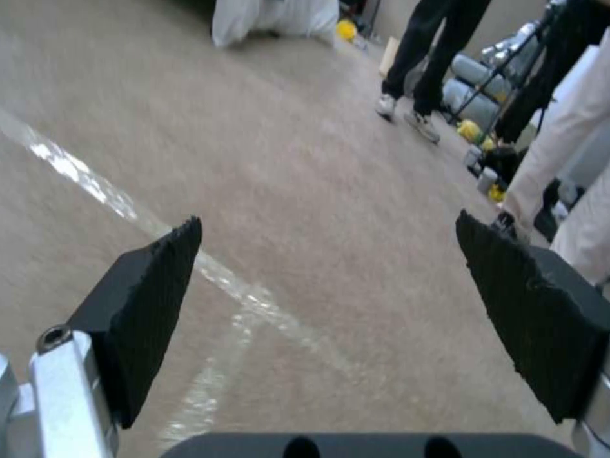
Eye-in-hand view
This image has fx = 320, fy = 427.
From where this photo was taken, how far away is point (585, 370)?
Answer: The camera sees point (585, 370) at a depth of 2.9 inches.
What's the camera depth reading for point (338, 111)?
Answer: In camera coordinates, point (338, 111) has a depth of 59.9 inches.
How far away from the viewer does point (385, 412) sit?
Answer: The picture puts point (385, 412) at a depth of 20.5 inches.
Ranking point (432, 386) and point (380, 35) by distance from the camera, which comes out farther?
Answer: Of the two, point (432, 386) and point (380, 35), the farther is point (380, 35).
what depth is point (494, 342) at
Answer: The camera sees point (494, 342) at a depth of 31.5 inches.
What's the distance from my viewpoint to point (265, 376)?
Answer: Measured from the camera, point (265, 376) is 18.6 inches away.
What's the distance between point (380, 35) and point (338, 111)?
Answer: Point (380, 35) and point (338, 111) are 145.6 inches apart.
